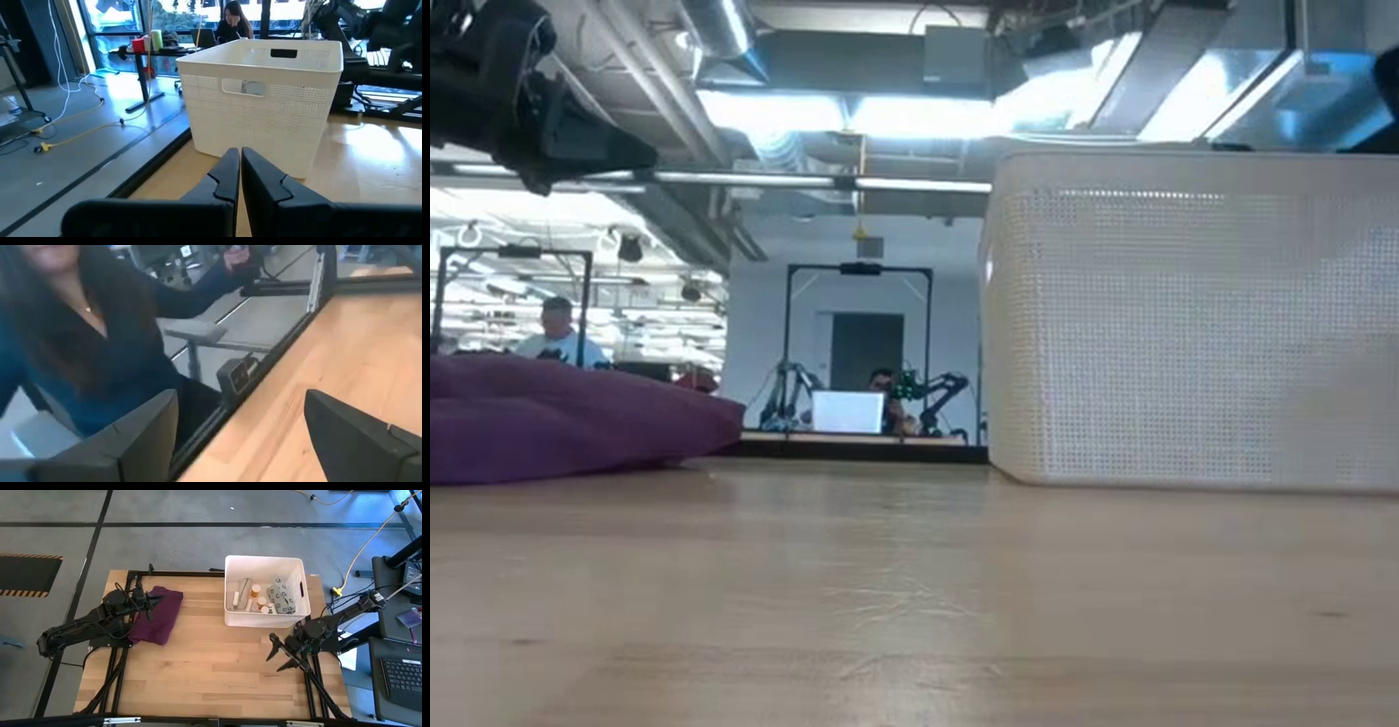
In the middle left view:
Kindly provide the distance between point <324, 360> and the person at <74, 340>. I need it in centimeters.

~43.8 centimeters

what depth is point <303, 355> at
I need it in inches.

~19.7 inches

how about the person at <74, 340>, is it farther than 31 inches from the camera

No

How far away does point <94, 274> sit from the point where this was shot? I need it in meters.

~0.517 meters

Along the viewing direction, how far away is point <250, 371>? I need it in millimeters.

~473 millimeters

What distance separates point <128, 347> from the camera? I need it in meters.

~0.534 meters

